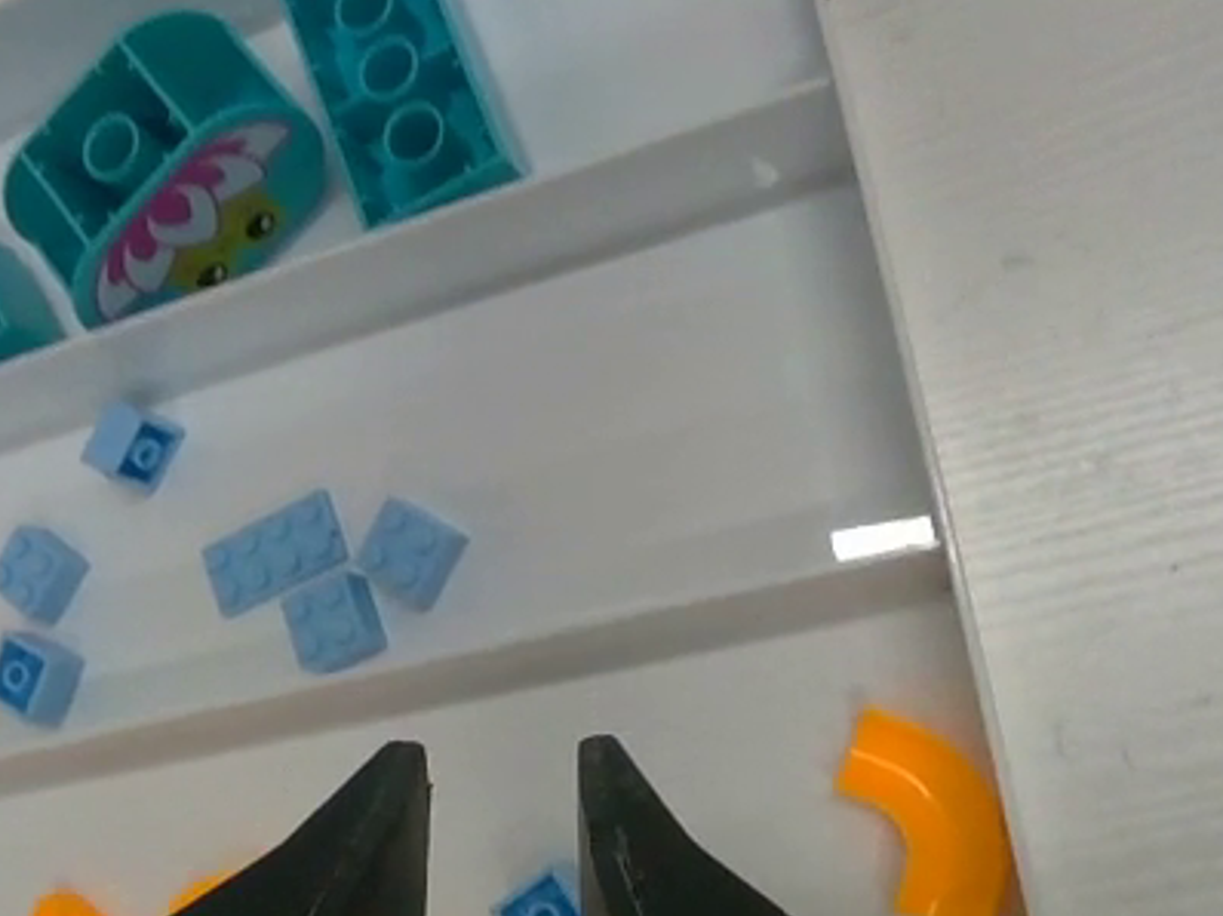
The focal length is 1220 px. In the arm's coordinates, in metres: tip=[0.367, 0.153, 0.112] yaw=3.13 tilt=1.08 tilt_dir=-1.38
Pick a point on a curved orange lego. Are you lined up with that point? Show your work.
Curved orange lego: pixel (901, 769)
Spot straight below the gripper: (683, 780)
Offset right in the image ≈ 0.040 m
Offset up in the image ≈ 0.000 m
Image right, in the arm's axes = (cos(yaw), sin(yaw)) = (cos(3.13), sin(3.13)) = (-1.000, 0.012)
Image up, in the arm's axes = (-sin(yaw), cos(yaw)) = (-0.012, -1.000)
Move = offset right × image right + offset up × image up = 0.040 × (-1.000, 0.012) + 0.000 × (-0.012, -1.000) = (-0.040, 0.000) m
Target = tip + move = (0.367, 0.153) + (-0.040, 0.000) = (0.327, 0.153) m
Length of the move = √((-0.040)² + 0.000²) = 0.040 m
Lined up (within 0.02 m)? 0.040 ≥ 0.02, so no
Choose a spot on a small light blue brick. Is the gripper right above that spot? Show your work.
Small light blue brick: pixel (410, 551)
Spot straight below the gripper: (683, 780)
Offset right in the image ≈ -0.051 m
Offset up in the image ≈ 0.045 m
Image right, in the arm's axes = (cos(yaw), sin(yaw)) = (cos(3.13), sin(3.13)) = (-1.000, 0.012)
Image up, in the arm's axes = (-sin(yaw), cos(yaw)) = (-0.012, -1.000)
Move = offset right × image right + offset up × image up = -0.051 × (-1.000, 0.012) + 0.045 × (-0.012, -1.000) = (0.050, -0.046) m
Target = tip + move = (0.367, 0.153) + (0.050, -0.046) = (0.417, 0.107) m
Length of the move = √(0.050² + (-0.046)²) = 0.068 m
Lined up (within 0.02 m)? 0.068 ≥ 0.02, so no
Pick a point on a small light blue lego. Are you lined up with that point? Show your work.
Small light blue lego: pixel (296, 539)
Spot straight below the gripper: (683, 780)
Offset right in the image ≈ -0.081 m
Offset up in the image ≈ 0.052 m
Image right, in the arm's axes = (cos(yaw), sin(yaw)) = (cos(3.13), sin(3.13)) = (-1.000, 0.012)
Image up, in the arm's axes = (-sin(yaw), cos(yaw)) = (-0.012, -1.000)
Move = offset right × image right + offset up × image up = -0.081 × (-1.000, 0.012) + 0.052 × (-0.012, -1.000) = (0.080, -0.053) m
Target = tip + move = (0.367, 0.153) + (0.080, -0.053) = (0.447, 0.100) m
Length of the move = √(0.080² + (-0.053)²) = 0.096 m
Lined up (within 0.02 m)? 0.096 ≥ 0.02, so no
